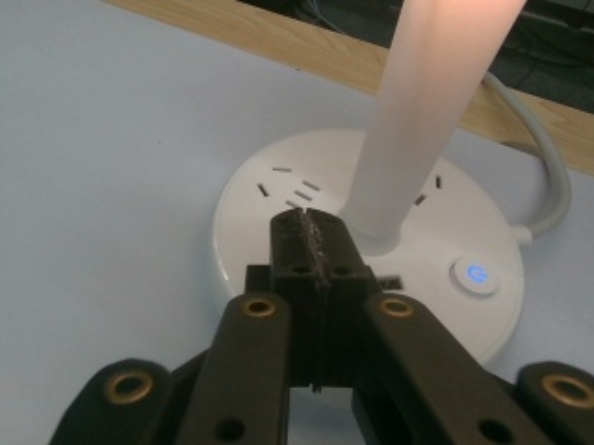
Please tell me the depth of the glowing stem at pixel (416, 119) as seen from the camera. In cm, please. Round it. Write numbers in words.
Ten centimetres.
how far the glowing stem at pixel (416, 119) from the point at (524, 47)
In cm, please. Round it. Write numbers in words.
Two hundred eight centimetres.
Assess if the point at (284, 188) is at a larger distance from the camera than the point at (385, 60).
No.
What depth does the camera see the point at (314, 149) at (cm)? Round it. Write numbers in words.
Eighteen centimetres.
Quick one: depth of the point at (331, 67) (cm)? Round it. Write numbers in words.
Thirty centimetres.
